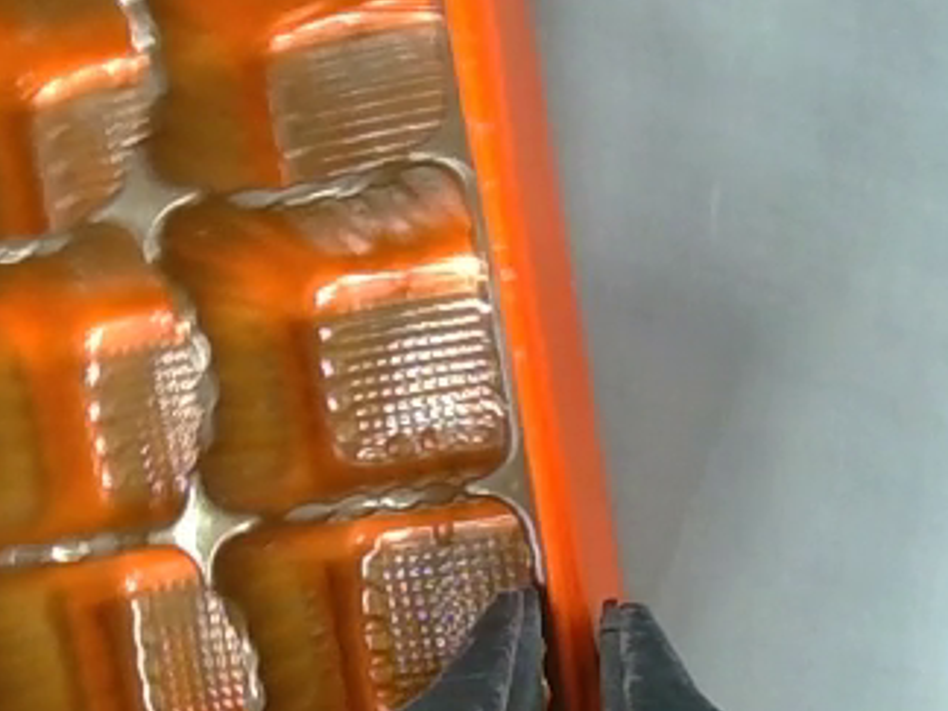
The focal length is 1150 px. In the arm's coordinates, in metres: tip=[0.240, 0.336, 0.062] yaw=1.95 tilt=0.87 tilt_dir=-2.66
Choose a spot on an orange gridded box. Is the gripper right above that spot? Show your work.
Orange gridded box: at (121, 373)
Going straight down, the gripper lands at: (577, 634)
Gap right in the picture ~ -0.077 m
Gap up in the picture ~ 0.037 m
Picture right, in the arm's axes = (cos(yaw), sin(yaw)) = (cos(1.95), sin(1.95)) = (-0.370, 0.929)
Picture up, in the arm's axes = (-sin(yaw), cos(yaw)) = (-0.929, -0.370)
Move = gap right * picture right + gap up * picture up = -0.077 * (-0.370, 0.929) + 0.037 * (-0.929, -0.370) = (-0.006, -0.085) m
Target = tip + move = (0.240, 0.336) + (-0.006, -0.085) = (0.234, 0.251) m
Distance to move = sqrt((-0.006)**2 + (-0.085)**2) = 0.085 m
Lined up (within 0.02 m)? 0.085 >= 0.02, so no
